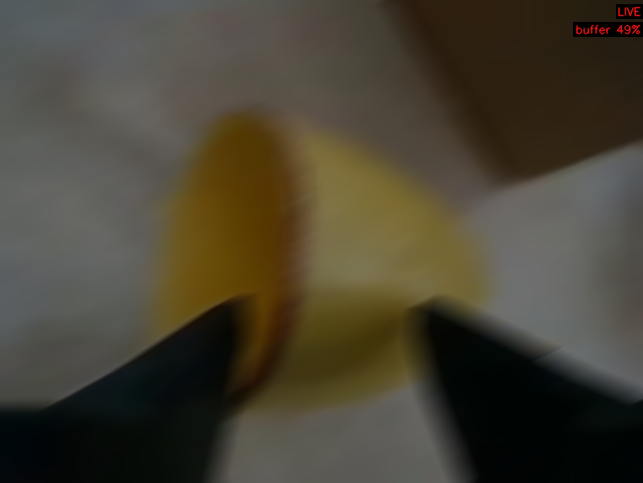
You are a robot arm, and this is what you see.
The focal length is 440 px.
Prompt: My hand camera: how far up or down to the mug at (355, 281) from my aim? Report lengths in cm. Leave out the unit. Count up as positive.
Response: +1.2

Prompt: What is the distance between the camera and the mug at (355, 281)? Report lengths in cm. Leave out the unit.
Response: 10.0

